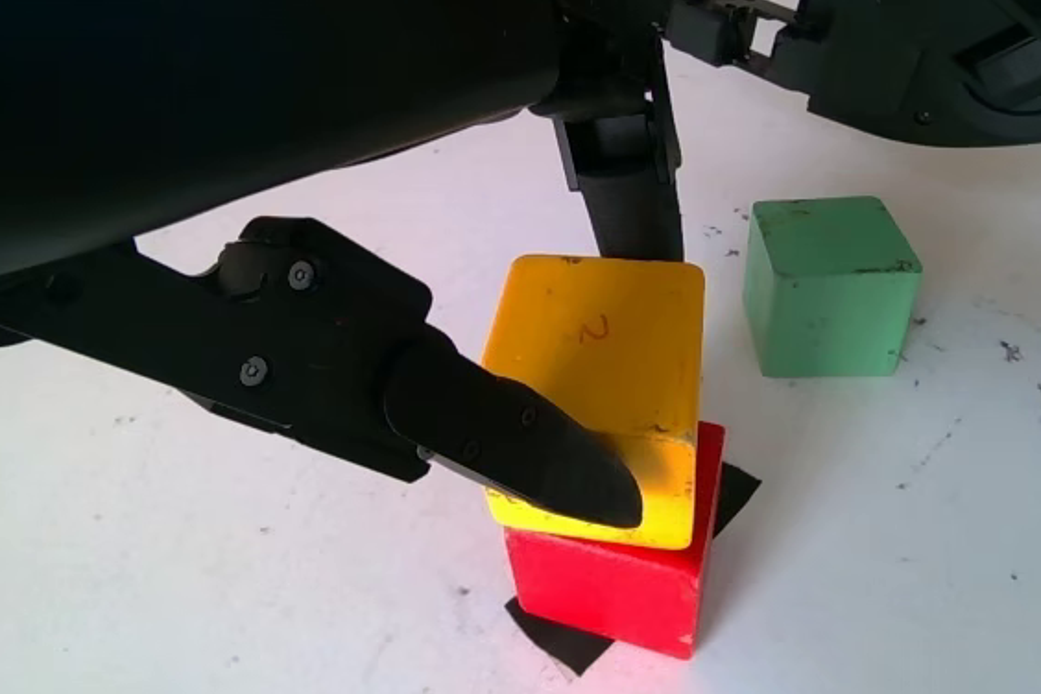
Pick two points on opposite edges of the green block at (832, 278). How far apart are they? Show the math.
Real span ≈ 6.5 cm
Edges: (831, 200), (835, 375)
Span in pixels = √((835 - 831)² + (375 - 200)²) = 175 px
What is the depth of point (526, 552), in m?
0.183
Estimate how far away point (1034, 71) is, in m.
0.208
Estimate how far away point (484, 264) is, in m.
0.341
